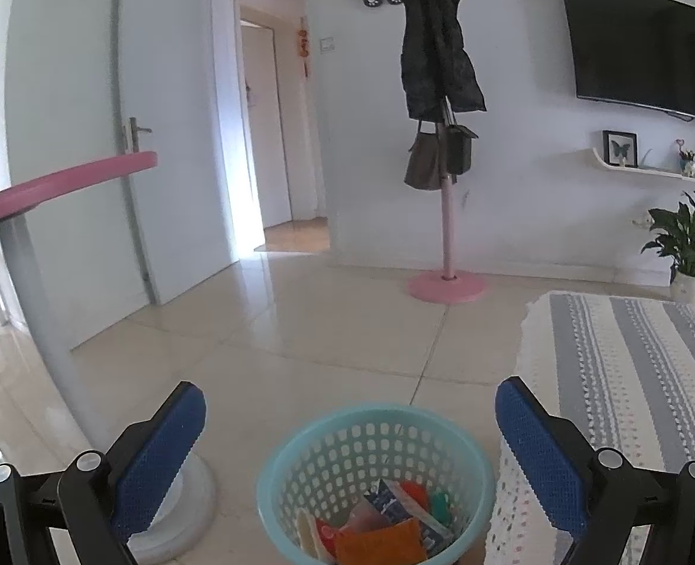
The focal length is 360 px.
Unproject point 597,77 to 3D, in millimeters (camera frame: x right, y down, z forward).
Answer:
(1128, -929, 1160)

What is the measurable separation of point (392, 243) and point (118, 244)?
1480 millimetres

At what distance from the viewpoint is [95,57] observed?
125.4 cm

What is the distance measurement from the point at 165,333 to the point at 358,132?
1384mm

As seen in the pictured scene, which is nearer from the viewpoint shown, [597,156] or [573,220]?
[597,156]

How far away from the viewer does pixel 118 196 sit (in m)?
1.59

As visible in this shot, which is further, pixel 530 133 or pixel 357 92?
pixel 357 92

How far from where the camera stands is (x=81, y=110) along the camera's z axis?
128.1 cm

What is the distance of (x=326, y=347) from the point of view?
131.1 cm

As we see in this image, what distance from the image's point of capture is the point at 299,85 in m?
3.14

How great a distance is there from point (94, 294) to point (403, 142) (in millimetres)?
1746

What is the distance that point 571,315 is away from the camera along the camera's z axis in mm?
526

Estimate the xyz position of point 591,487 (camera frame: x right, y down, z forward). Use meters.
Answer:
(0.056, 0.047, 0.060)

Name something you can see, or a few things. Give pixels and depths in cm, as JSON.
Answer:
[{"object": "floor", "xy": [293, 318], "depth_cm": 156.3}, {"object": "turquoise basket", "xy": [287, 460], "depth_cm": 42.7}]

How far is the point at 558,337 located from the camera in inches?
18.80

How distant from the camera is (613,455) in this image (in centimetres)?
6.4

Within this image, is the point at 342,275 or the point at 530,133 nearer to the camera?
the point at 530,133

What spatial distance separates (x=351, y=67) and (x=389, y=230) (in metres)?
0.92
